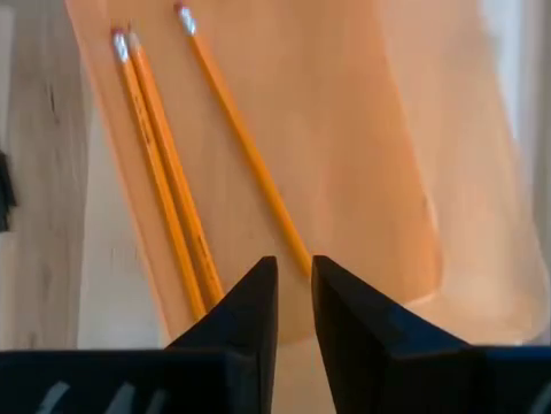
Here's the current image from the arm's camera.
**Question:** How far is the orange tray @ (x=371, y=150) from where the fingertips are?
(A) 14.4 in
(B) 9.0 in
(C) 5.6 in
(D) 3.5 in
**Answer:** C

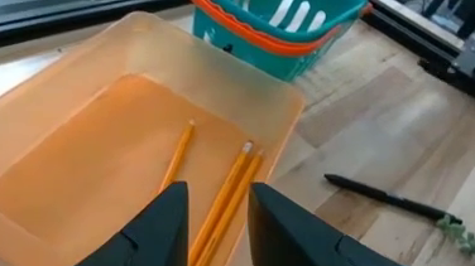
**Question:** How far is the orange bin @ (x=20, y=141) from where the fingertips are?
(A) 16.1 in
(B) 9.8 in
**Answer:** B

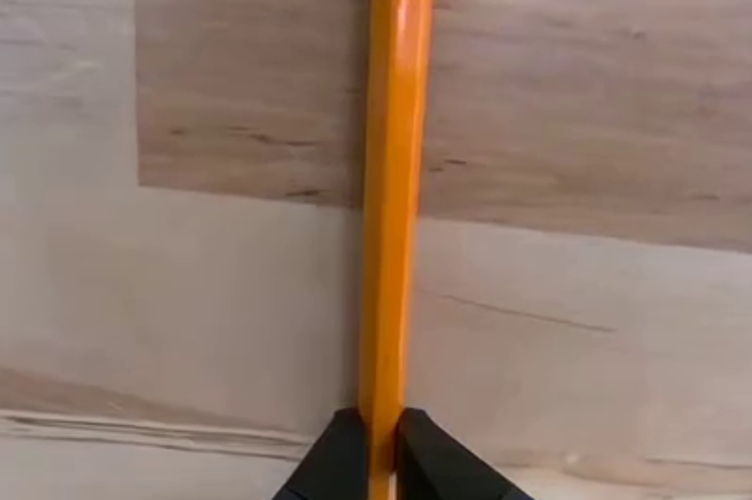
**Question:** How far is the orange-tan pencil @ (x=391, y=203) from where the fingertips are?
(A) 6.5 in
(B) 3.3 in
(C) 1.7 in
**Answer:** C

